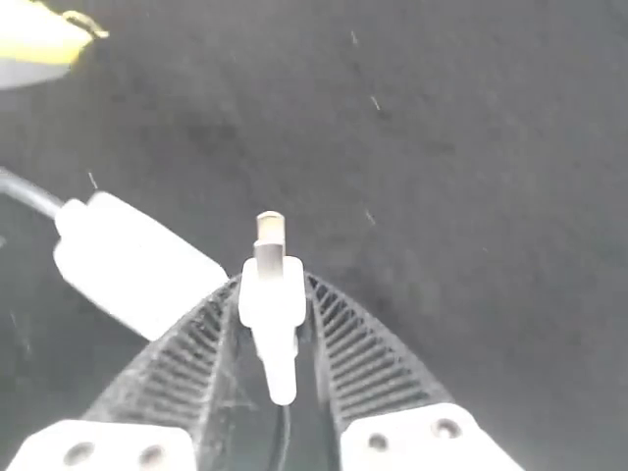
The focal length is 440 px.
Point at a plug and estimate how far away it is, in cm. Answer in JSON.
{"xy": [273, 314], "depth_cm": 11.6}
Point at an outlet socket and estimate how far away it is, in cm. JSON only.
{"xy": [129, 266], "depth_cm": 14.4}
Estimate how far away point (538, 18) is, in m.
0.199
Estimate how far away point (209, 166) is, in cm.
16.8
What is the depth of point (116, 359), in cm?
15.7
